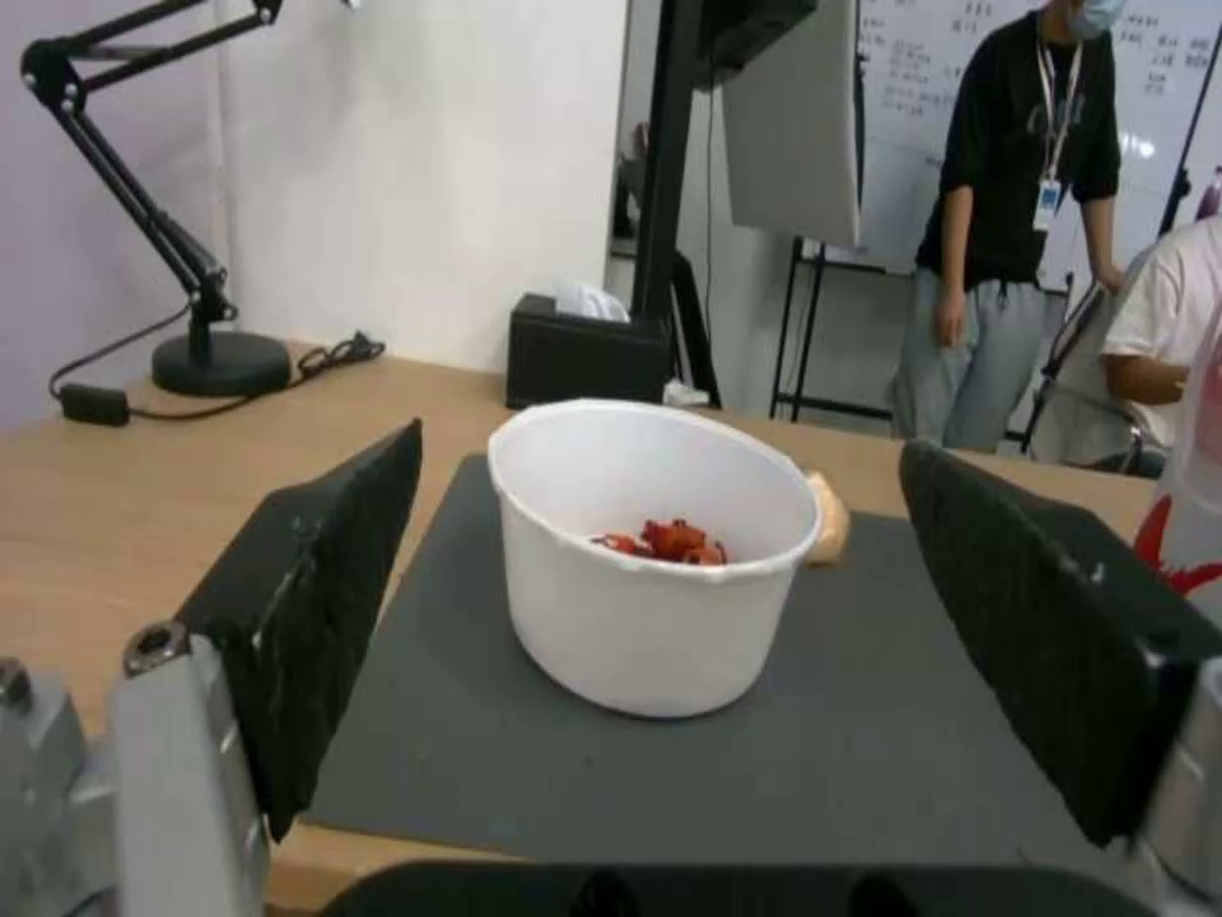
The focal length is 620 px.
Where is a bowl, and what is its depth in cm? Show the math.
Position in the image: (637, 624)
Opposite edges: (495, 494), (781, 615)
Size in the image = √((781 − 495)² + (615 − 494)²) = 311 px
Real size ≈ 18.6 cm
Distance = focal length × real size / size in the image = 620 × 18.6 / 311 = 37.1 cm
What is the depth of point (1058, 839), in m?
0.342
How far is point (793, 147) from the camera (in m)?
1.800
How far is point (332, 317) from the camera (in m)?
0.887
